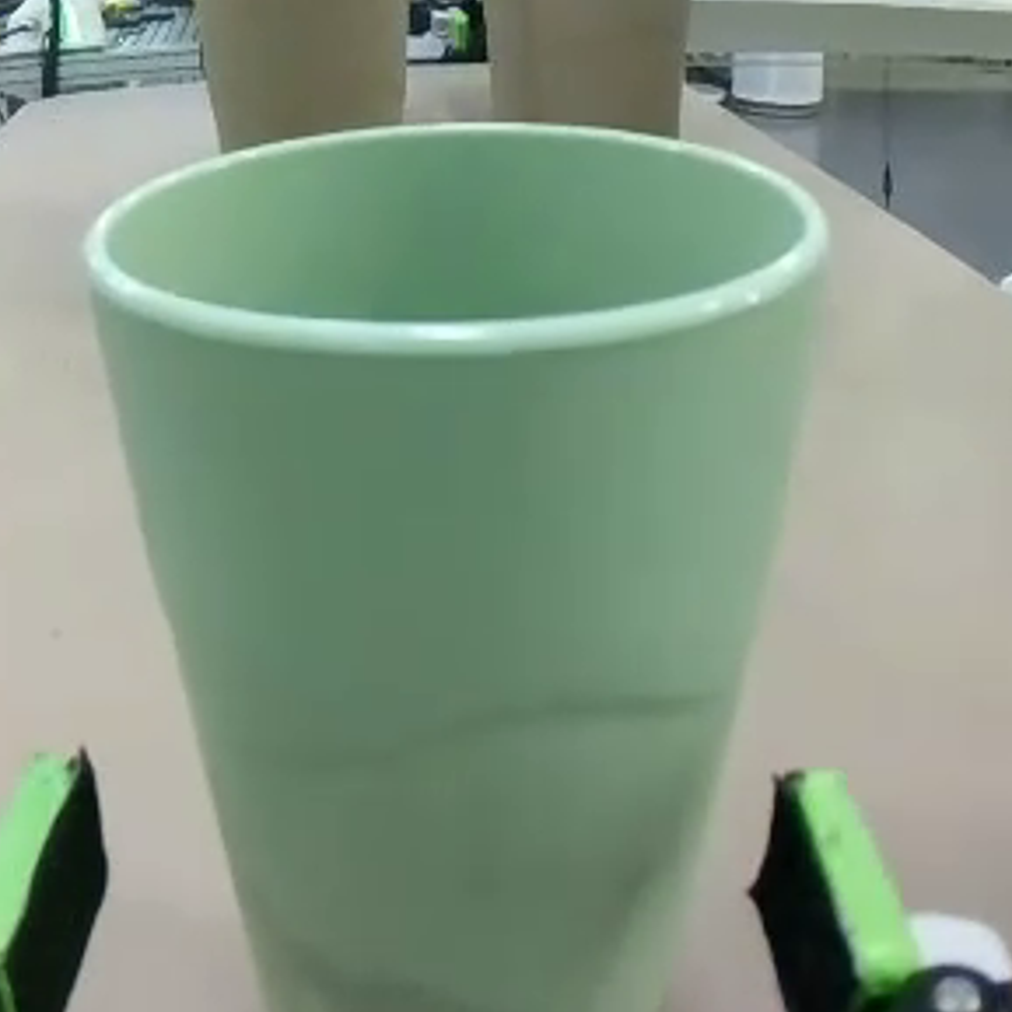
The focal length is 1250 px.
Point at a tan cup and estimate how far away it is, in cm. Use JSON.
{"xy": [299, 33], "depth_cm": 45.8}
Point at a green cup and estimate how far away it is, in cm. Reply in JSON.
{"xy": [456, 383], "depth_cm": 11.3}
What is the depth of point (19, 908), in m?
0.098
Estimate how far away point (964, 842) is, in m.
0.247
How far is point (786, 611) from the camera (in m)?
0.339
